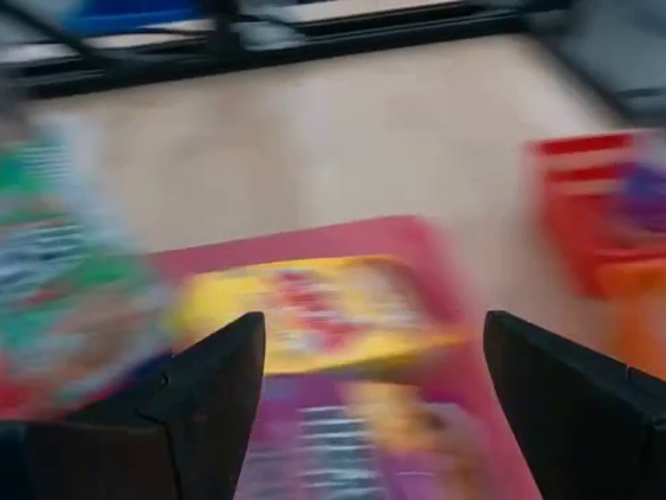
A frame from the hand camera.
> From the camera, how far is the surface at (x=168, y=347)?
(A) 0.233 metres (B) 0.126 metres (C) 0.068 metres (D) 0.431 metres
A
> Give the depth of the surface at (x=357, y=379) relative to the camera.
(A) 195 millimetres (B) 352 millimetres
A
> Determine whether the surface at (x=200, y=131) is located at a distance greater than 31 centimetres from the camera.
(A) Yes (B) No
A
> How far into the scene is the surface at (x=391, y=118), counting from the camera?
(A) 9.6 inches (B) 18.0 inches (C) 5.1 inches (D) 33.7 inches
B
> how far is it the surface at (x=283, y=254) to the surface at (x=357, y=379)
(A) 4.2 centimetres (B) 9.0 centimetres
B
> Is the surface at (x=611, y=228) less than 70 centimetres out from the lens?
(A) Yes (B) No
A
